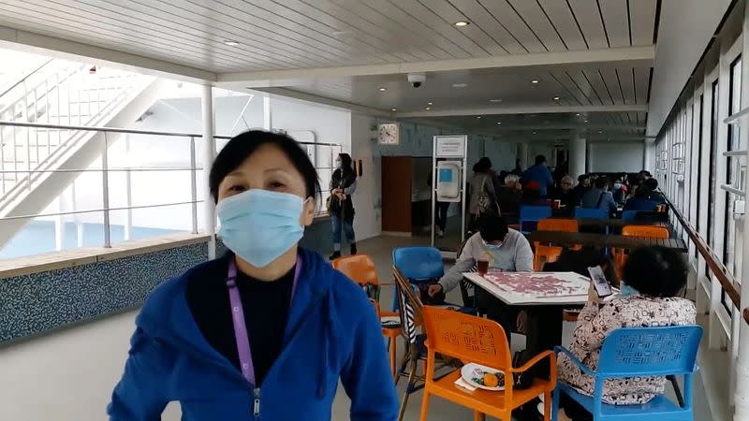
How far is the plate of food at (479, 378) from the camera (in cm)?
273.2
